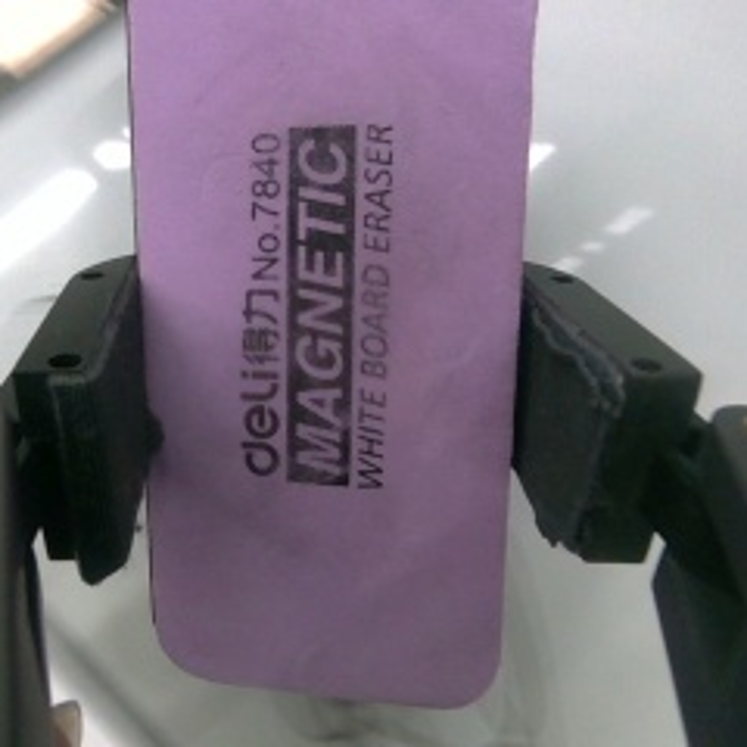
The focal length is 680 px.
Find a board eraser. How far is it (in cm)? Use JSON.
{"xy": [328, 116], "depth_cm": 9.2}
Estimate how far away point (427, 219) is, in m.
0.092
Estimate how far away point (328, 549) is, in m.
0.103
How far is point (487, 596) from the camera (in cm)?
10.2
